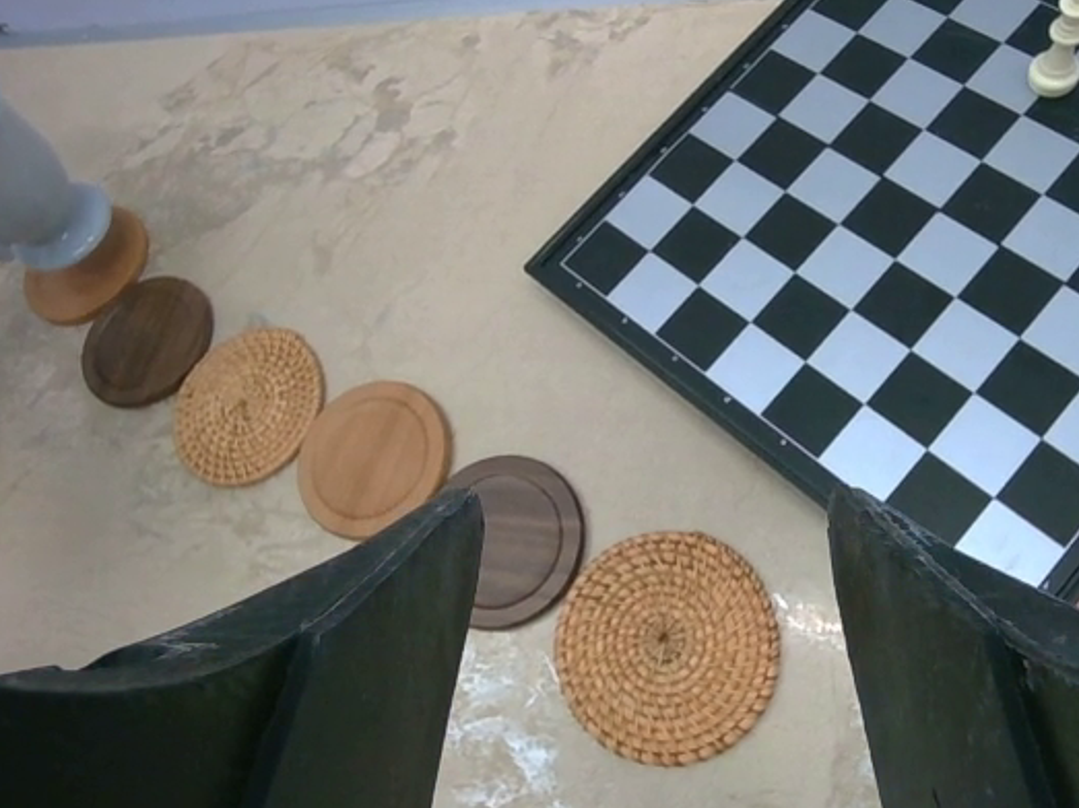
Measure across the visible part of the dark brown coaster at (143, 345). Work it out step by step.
Real size ≈ 8.9 cm
Edges: (96, 395), (200, 291)
Size in pixels = sqrt((200 - 96)^2 + (395 - 291)^2) = 147 px
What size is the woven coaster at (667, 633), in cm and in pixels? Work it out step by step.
Real size ≈ 10.5 cm
Edges: (667, 532), (667, 765)
Size in pixels = 765 - 532 = 233 px
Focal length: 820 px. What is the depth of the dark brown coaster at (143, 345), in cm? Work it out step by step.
Depth = focal length * real size / size in pixels = 820 * 8.9 / 147 = 49.6 cm
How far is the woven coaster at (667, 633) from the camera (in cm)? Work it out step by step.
Depth = focal length * real size / size in pixels = 820 * 10.5 / 233 = 37.0 cm
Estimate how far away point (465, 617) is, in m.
0.141
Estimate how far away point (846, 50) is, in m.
0.460
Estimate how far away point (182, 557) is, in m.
0.453
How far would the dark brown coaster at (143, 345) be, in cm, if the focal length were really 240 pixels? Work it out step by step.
Depth = focal length * real size / size in pixels = 240 * 8.9 / 147 = 14.5 cm
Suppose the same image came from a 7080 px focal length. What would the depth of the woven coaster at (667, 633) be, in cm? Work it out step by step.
Depth = focal length * real size / size in pixels = 7080 * 10.5 / 233 = 319.1 cm
